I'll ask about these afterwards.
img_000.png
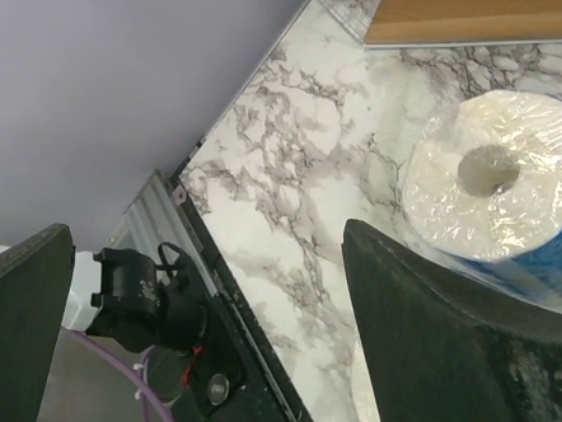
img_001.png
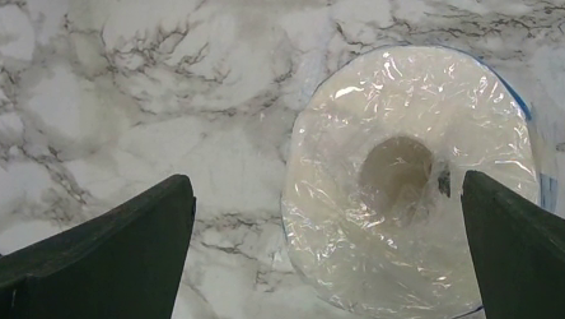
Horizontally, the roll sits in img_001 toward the right.
